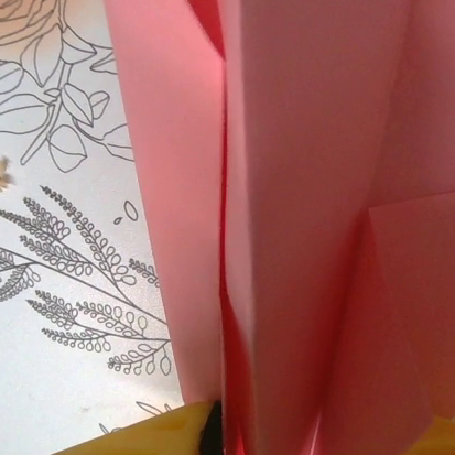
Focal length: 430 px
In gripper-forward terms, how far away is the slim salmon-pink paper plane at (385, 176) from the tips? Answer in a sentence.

For the fingertips to be even with the slim salmon-pink paper plane at (385, 176), the arm must advance 0.9 centimeters.

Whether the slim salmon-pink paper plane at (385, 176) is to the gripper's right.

Yep

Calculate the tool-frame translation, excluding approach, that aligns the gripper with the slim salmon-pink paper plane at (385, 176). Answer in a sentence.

To line the gripper up with the slim salmon-pink paper plane at (385, 176) in its own frame, it should move 1.8 centimeters to the right and 5.1 centimeters up.

